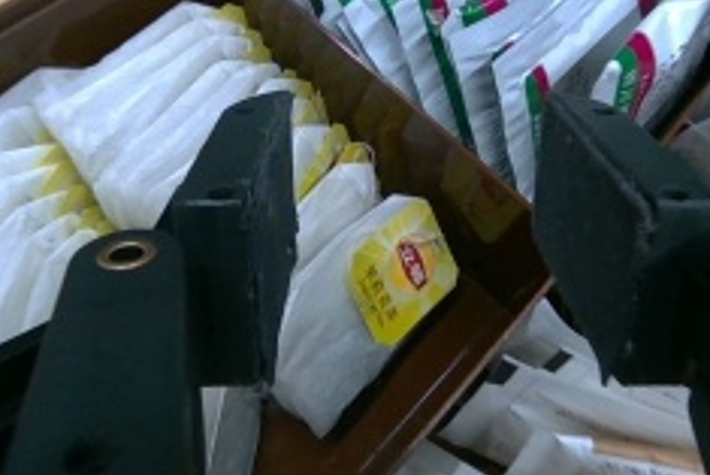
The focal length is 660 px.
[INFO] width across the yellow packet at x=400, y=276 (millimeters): 30
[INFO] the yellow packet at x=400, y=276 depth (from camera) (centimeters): 16.4
